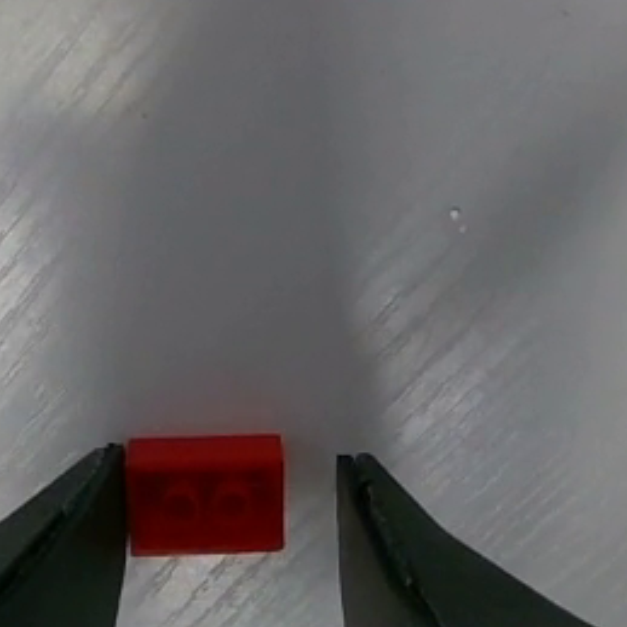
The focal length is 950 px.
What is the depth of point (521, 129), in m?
0.14
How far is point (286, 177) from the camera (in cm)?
13.8
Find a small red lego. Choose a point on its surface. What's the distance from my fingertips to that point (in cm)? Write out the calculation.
Where the fingertips would meet: at (230, 470), depth: about 14.9 cm
Small red lego: at (206, 495), depth: about 14.3 cm
Forward = object depth - fingertip depth = 14.3 - 14.9 = -0.6 cm
Right of the fingertips: about -0.3 cm
Down from the fingertips: about 0.3 cm
Total distance = sqrt(forward^2 + right^2 + down^2) = sqrt((-0.6)^2 + (-0.3)^2 + 0.3^2) = 0.7 cm
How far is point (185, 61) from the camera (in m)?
0.13
